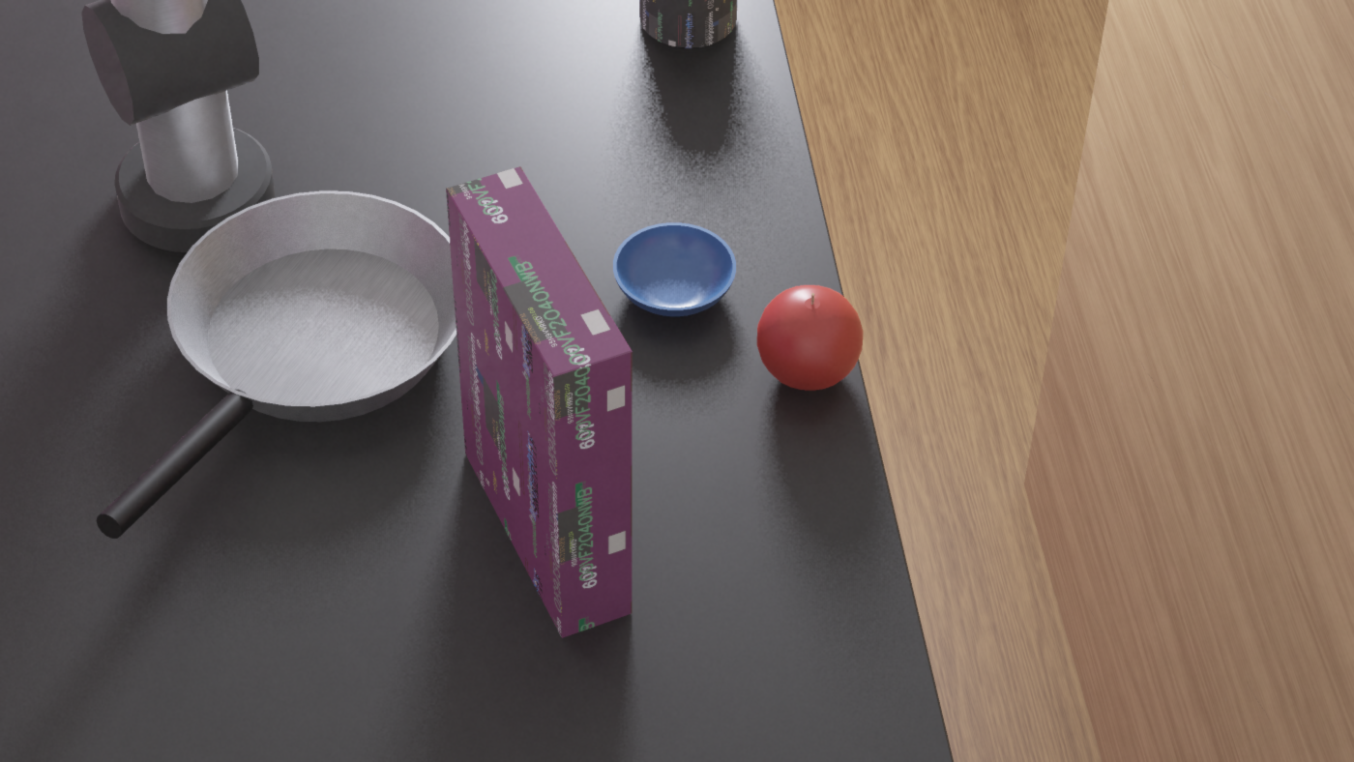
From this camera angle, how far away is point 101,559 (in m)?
1.919

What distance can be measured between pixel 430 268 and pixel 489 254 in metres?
0.372

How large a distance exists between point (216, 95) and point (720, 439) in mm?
494

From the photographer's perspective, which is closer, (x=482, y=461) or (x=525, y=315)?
(x=525, y=315)

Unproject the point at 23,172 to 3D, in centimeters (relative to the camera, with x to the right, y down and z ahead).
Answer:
(-56.0, -17.9, 220.1)

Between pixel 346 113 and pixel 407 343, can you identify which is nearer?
pixel 407 343

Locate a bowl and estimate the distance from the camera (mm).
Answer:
[674, 269], 2127 mm

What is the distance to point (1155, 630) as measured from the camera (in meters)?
2.569

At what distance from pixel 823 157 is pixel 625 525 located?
173.7 cm

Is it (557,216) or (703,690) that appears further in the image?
(557,216)

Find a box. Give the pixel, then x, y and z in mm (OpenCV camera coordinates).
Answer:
[544,398], at (-88, 12, 1706)

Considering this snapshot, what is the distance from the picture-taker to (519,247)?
174.5 cm

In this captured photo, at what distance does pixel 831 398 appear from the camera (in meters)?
2.037

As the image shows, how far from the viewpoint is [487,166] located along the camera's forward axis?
221.4 centimetres

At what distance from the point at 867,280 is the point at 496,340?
1.592m

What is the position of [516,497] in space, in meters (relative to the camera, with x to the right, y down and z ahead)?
(-0.117, 0.085, 1.871)

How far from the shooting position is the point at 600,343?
5.528 ft

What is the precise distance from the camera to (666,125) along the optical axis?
225.3cm

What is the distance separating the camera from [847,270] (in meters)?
3.338
